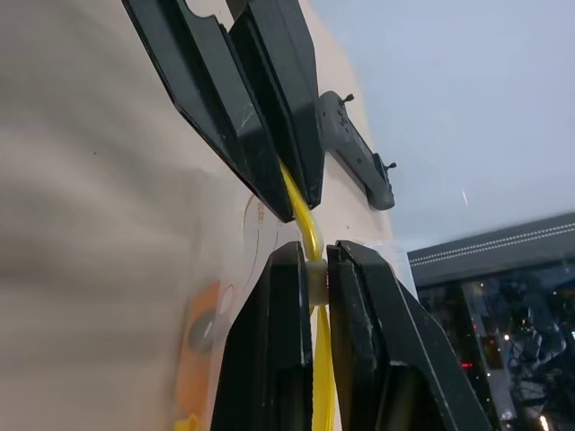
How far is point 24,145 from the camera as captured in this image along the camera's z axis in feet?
0.482

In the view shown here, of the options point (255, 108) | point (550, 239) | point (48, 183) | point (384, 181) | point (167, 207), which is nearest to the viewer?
point (255, 108)

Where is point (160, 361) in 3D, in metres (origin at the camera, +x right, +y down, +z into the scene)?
(-0.061, 0.070, 0.171)

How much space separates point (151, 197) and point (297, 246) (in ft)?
0.441

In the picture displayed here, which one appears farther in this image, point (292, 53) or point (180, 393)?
point (180, 393)

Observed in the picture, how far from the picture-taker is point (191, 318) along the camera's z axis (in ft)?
0.635

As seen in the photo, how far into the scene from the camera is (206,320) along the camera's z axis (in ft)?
0.660

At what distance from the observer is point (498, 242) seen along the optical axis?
733 millimetres

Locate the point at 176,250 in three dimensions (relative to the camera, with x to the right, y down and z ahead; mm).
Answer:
(-61, 19, 199)

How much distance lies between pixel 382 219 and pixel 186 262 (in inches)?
17.25

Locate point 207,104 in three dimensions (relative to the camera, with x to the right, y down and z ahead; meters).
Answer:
(-0.018, -0.026, 0.081)

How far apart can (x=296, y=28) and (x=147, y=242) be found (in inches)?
5.34

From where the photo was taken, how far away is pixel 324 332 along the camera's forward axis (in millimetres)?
95

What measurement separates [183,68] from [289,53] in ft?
0.087

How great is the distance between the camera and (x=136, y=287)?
172 mm

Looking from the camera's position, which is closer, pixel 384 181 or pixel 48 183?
pixel 48 183

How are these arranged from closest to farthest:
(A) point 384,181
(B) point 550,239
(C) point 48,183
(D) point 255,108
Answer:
1. (D) point 255,108
2. (C) point 48,183
3. (A) point 384,181
4. (B) point 550,239

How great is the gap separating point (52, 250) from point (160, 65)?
0.353 ft

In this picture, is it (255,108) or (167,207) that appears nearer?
(255,108)

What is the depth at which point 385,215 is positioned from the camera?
614mm

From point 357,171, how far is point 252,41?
0.412m

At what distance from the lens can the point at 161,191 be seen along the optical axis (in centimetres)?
20.1

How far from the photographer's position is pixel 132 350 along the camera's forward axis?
16.1 cm
